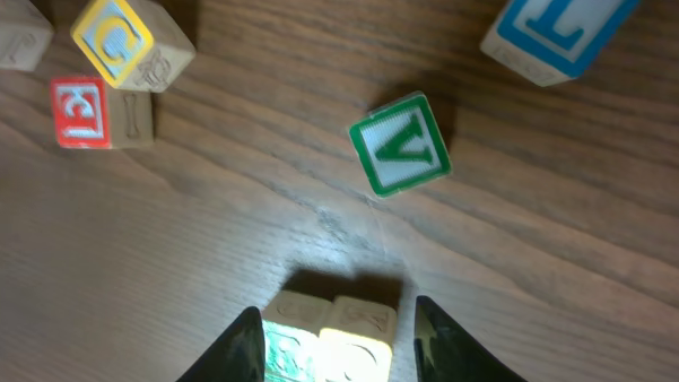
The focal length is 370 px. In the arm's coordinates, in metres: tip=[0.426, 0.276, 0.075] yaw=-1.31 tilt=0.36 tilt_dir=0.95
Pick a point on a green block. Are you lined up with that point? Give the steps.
Green block: pixel (397, 140)
Going straight down, the gripper lands at: (368, 249)
Gap right in the picture ≈ 0.013 m
Gap up in the picture ≈ 0.050 m
Picture right, in the arm's axes = (cos(yaw), sin(yaw)) = (cos(-1.31), sin(-1.31)) = (0.258, -0.966)
Picture up, in the arm's axes = (-sin(yaw), cos(yaw)) = (0.966, 0.258)
Move = gap right × picture right + gap up × picture up = 0.013 × (0.258, -0.966) + 0.050 × (0.966, 0.258) = (0.052, 0.000) m
Target = tip + move = (0.426, 0.276) + (0.052, 0.000) = (0.478, 0.276) m
Length of the move = √(0.052² + 0.000²) = 0.052 m
Lined up (within 0.02 m)? 0.052 ≥ 0.02, so no
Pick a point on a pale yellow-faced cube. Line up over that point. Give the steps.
Pale yellow-faced cube: pixel (359, 329)
Going straight down, the gripper lands at: (368, 249)
Gap right in the picture ≈ 0.000 m
Gap up in the picture ≈ -0.028 m
Picture right, in the arm's axes = (cos(yaw), sin(yaw)) = (cos(-1.31), sin(-1.31)) = (0.258, -0.966)
Picture up, in the arm's axes = (-sin(yaw), cos(yaw)) = (0.966, 0.258)
Move = gap right × picture right + gap up × picture up = 0.000 × (0.258, -0.966) + (-0.028) × (0.966, 0.258) = (-0.027, -0.007) m
Target = tip + move = (0.426, 0.276) + (-0.027, -0.007) = (0.399, 0.269) m
Length of the move = √((-0.027)² + (-0.007)²) = 0.028 m
Already lined up (within 0.02 m)? 0.028 ≥ 0.02, so no
